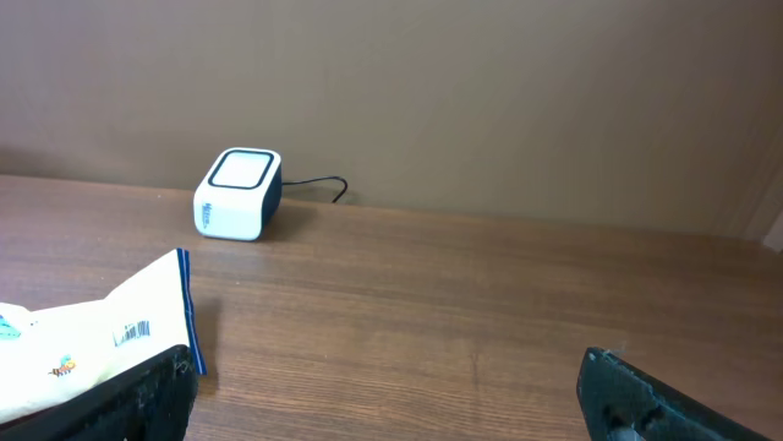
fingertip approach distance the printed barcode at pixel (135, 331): 0.165 m
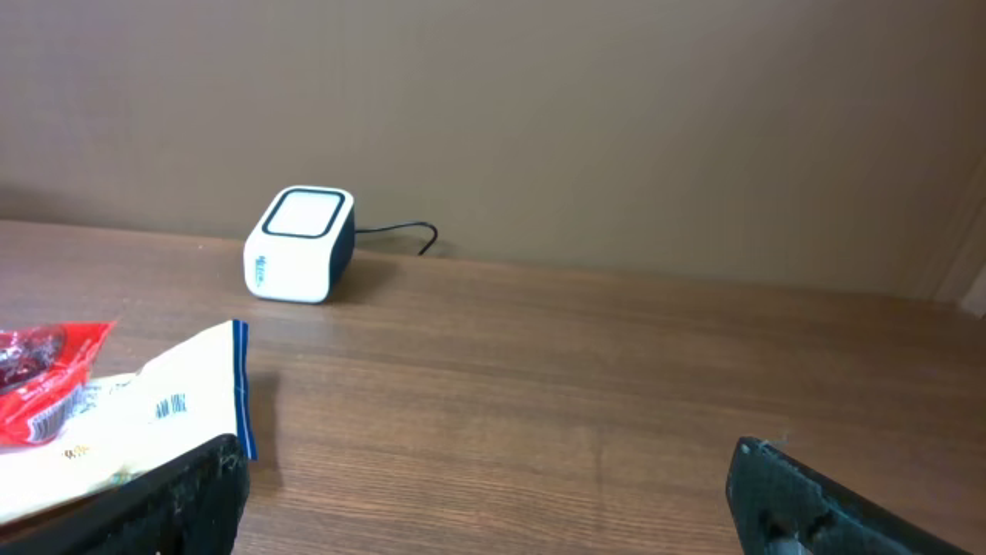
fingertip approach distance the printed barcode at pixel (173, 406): 0.169 m
